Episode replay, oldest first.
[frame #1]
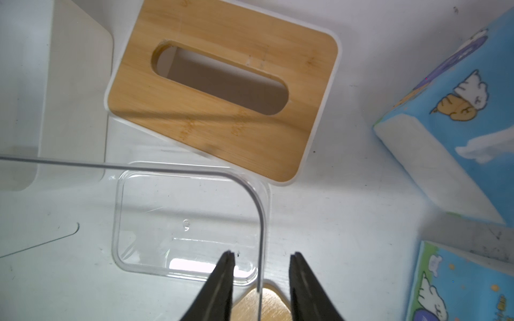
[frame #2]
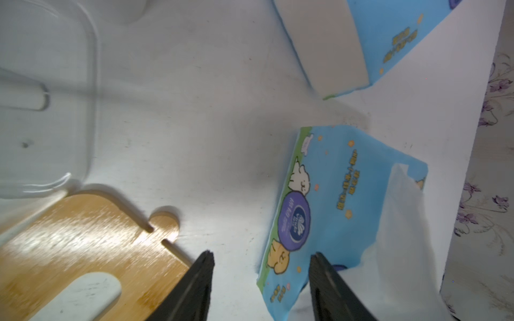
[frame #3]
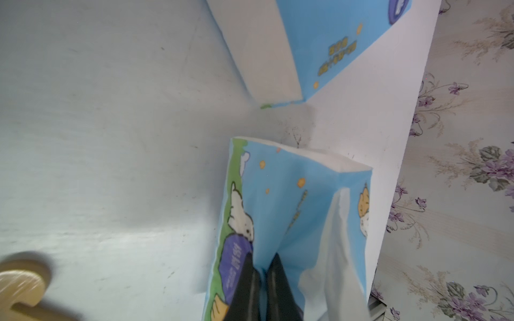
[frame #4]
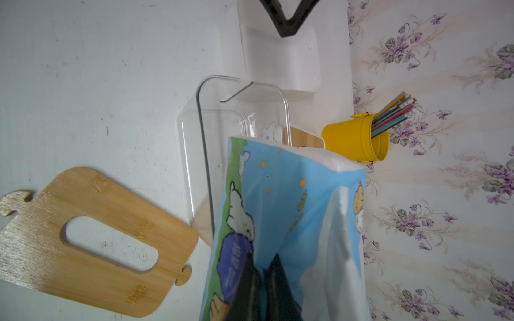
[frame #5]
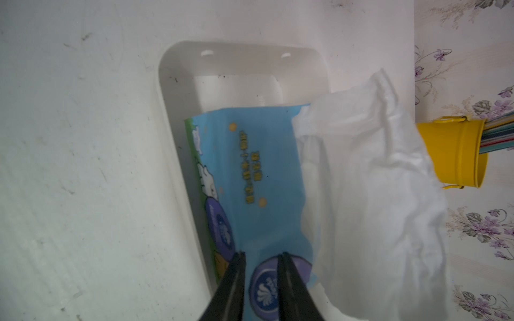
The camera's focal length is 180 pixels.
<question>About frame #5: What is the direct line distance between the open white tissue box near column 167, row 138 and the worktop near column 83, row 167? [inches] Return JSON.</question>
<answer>{"estimate_in": 2.0}</answer>
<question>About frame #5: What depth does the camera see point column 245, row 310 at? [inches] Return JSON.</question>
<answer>{"estimate_in": 3.5}</answer>
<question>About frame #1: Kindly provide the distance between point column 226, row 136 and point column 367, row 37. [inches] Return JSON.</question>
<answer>{"estimate_in": 7.2}</answer>
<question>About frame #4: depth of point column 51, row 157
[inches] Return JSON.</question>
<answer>{"estimate_in": 7.4}</answer>
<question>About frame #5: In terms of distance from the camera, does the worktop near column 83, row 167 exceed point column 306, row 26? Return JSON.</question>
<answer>{"estimate": false}</answer>
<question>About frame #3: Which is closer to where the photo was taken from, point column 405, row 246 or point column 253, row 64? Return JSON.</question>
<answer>{"estimate": "point column 253, row 64"}</answer>
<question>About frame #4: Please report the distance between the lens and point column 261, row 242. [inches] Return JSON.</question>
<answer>{"estimate_in": 3.1}</answer>
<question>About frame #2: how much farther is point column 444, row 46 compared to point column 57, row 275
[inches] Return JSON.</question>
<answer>{"estimate_in": 4.6}</answer>
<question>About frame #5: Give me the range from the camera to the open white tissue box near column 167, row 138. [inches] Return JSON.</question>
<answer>{"estimate_in": 5.3}</answer>
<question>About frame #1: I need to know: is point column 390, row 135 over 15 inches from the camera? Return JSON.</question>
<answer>{"estimate": false}</answer>
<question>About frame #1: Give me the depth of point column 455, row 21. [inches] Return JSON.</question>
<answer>{"estimate_in": 7.3}</answer>
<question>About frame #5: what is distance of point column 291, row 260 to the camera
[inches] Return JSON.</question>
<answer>{"estimate_in": 3.4}</answer>
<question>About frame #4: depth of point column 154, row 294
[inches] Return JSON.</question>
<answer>{"estimate_in": 9.2}</answer>
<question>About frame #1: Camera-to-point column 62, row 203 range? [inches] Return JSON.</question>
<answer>{"estimate_in": 8.3}</answer>
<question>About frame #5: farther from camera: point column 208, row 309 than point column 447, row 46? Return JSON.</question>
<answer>{"estimate": false}</answer>
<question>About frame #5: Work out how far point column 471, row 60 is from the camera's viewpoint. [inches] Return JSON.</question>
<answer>{"estimate_in": 14.0}</answer>
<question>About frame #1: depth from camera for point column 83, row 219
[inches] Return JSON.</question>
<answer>{"estimate_in": 8.2}</answer>
